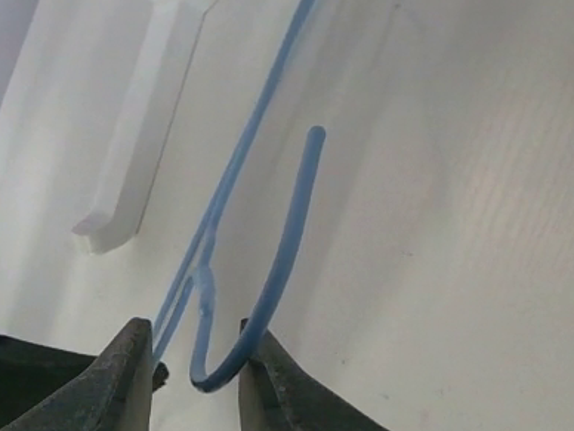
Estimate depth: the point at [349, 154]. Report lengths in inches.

approximately 11.1 in

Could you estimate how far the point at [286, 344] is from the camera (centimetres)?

approximately 27.5 cm

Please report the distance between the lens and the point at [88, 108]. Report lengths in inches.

approximately 18.5 in

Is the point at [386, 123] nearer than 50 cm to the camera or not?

yes

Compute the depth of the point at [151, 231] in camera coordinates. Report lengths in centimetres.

approximately 36.7 cm

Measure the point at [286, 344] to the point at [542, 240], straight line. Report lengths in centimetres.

approximately 11.1 cm

